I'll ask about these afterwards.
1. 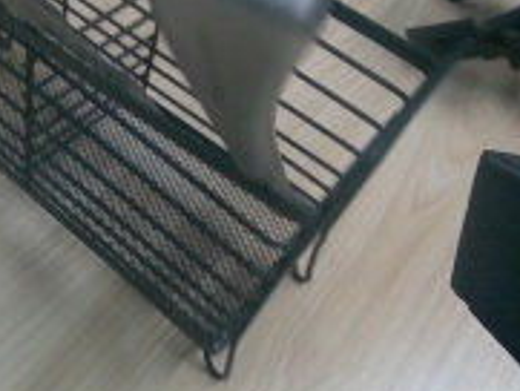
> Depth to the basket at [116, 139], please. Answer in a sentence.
From the lens, the basket at [116, 139] is about 12.3 inches away.
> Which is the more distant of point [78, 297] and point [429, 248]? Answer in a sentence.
Given point [78, 297] and point [429, 248], the farther one from the lens is point [429, 248].
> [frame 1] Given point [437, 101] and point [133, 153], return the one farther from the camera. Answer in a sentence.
Comparing how far point [437, 101] and point [133, 153] are from the camera, the farther is point [437, 101].
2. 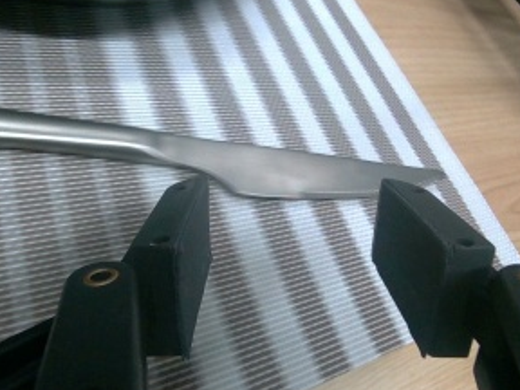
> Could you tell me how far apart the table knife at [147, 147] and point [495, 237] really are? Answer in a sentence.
The distance from the table knife at [147, 147] to point [495, 237] is 6.0 inches.
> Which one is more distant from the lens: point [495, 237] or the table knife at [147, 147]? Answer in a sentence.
Between point [495, 237] and the table knife at [147, 147], the one lying at greater depth is point [495, 237].
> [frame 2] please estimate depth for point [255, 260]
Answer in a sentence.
Looking through the camera, point [255, 260] is about 5.0 inches away.
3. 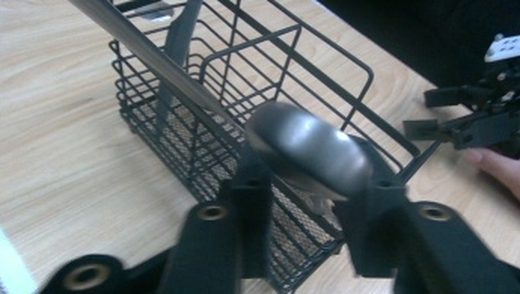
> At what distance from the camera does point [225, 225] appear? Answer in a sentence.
Relative to the camera, point [225, 225] sits at a depth of 2.8 inches.
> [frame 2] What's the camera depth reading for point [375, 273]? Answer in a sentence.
The estimated depth of point [375, 273] from the camera is 5.5 inches.
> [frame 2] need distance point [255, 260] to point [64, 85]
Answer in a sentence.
A straight line from point [255, 260] to point [64, 85] would be 3.5 inches long.
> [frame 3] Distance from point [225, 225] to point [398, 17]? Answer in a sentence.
Measured point to point, point [398, 17] and point [225, 225] are 53.6 inches apart.
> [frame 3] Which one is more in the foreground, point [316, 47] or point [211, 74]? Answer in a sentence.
Depth-wise, of point [316, 47] and point [211, 74], the nearer is point [211, 74].
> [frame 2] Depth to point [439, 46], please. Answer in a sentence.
The estimated depth of point [439, 46] from the camera is 9.6 inches.
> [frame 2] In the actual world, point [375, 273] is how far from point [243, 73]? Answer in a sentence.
Point [375, 273] and point [243, 73] sit about 3.8 inches from each other.
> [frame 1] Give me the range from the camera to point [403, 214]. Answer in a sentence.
The depth of point [403, 214] is 13.4 inches.
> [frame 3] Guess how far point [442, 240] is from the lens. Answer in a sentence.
The range from the camera to point [442, 240] is 2.4 inches.
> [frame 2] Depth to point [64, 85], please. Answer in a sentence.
Point [64, 85] lies at roughly 5.2 inches from the camera.
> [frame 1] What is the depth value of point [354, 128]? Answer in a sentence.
The depth of point [354, 128] is 14.4 inches.
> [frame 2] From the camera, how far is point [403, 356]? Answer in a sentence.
From the lens, point [403, 356] is about 5.0 inches away.
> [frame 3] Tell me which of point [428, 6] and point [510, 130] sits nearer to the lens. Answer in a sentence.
Of point [428, 6] and point [510, 130], the lower depth value goes to point [510, 130].
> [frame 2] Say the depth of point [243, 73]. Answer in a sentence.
From where the picture was taken, point [243, 73] is about 6.6 inches away.
